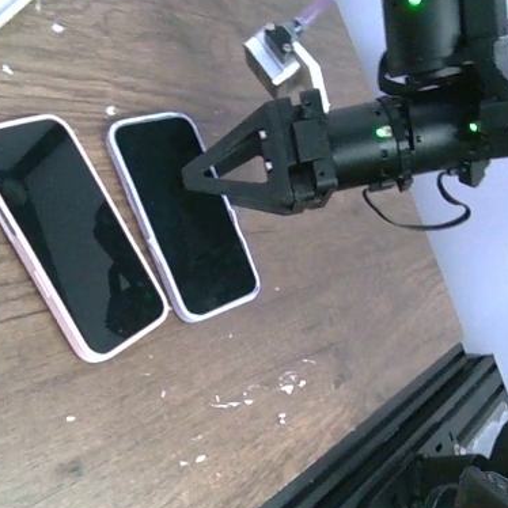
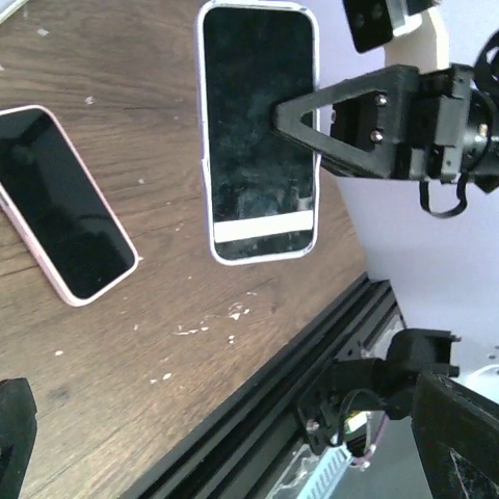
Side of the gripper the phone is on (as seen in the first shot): left
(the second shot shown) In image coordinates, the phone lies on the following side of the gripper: left.
